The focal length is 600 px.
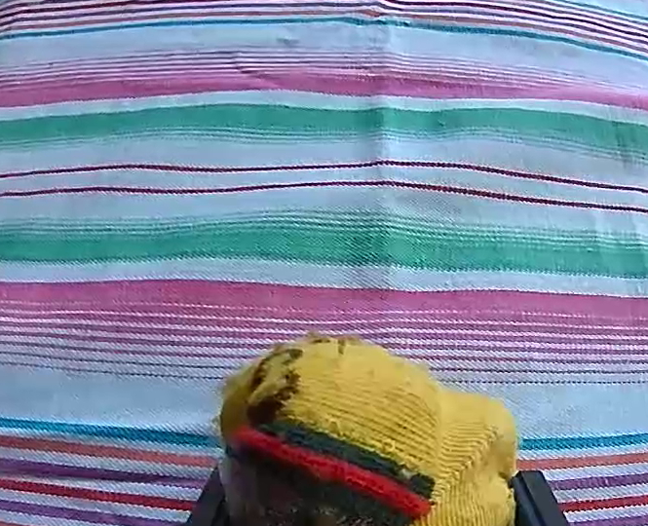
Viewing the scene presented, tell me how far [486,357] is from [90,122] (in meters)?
0.141

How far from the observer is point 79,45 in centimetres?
20.3

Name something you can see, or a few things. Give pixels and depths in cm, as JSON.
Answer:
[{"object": "striped cloth", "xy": [380, 132], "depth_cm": 17.7}, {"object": "rolled yellow sock", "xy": [380, 522], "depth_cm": 8.4}]

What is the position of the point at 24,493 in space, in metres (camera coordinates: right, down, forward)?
(-0.071, 0.051, 0.121)

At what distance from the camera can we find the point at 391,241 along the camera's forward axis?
15.7cm

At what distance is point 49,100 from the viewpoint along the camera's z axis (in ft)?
0.618

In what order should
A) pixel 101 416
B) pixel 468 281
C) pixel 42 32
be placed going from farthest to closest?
pixel 42 32, pixel 468 281, pixel 101 416

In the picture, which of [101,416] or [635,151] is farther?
[635,151]

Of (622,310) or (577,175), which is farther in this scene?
(577,175)

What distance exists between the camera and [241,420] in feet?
0.308

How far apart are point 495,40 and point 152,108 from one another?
0.400 ft

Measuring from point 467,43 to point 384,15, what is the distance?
32 millimetres

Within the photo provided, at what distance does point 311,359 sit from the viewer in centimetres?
9.8

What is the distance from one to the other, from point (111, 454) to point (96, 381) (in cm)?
1.9

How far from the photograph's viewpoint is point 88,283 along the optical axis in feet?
0.495

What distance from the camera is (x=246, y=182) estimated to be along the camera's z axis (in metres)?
0.168

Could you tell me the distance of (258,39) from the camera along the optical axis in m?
0.201

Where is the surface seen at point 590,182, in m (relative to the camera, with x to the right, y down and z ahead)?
(0.081, -0.026, 0.170)
